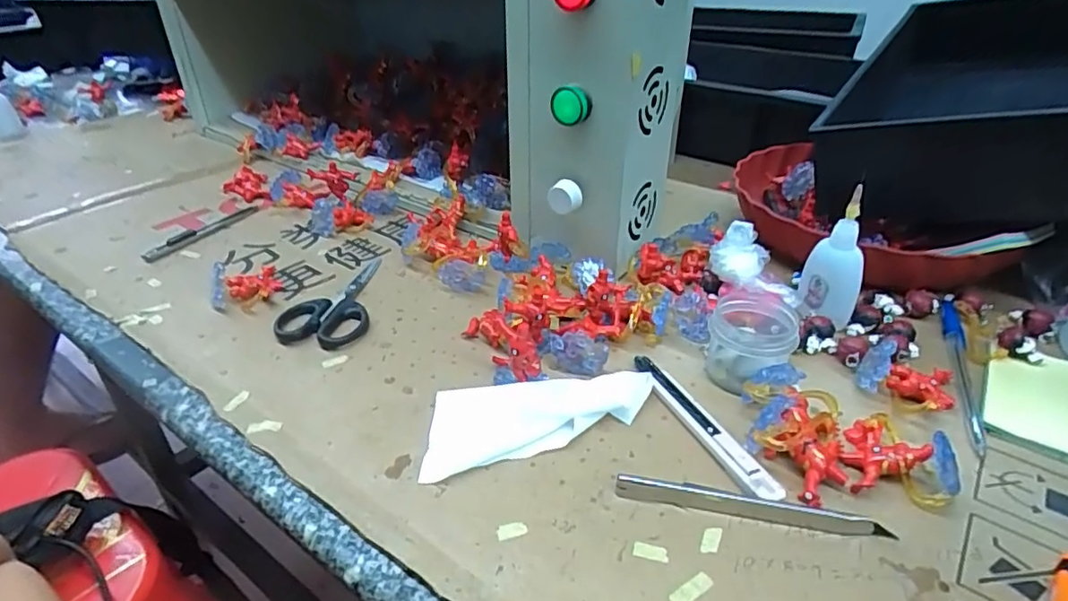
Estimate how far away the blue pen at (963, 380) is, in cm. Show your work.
Edges: (944, 299), (984, 455)
Actual size parallel to the image plane ≈ 10.7 cm
Apparent size = √((984 − 944)² + (455 − 299)²) = 161 px
Focal length ≈ 600 px
Depth = focal length × actual size / apparent size = 600 × 10.7 / 161 = 39.9 cm
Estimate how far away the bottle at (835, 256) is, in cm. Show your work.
Edges: (861, 183), (820, 316)
Actual size parallel to the image plane ≈ 9.8 cm
Apparent size = √((861 − 820)² + (316 − 183)²) = 139 px
Depth = focal length × actual size / apparent size = 600 × 9.8 / 139 = 42.3 cm
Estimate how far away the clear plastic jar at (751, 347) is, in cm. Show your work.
Edges: (740, 288), (740, 394)
Actual size parallel to the image plane ≈ 6.9 cm
Apparent size = 394 − 288 = 106 px
Depth = focal length × actual size / apparent size = 600 × 6.9 / 106 = 39.1 cm
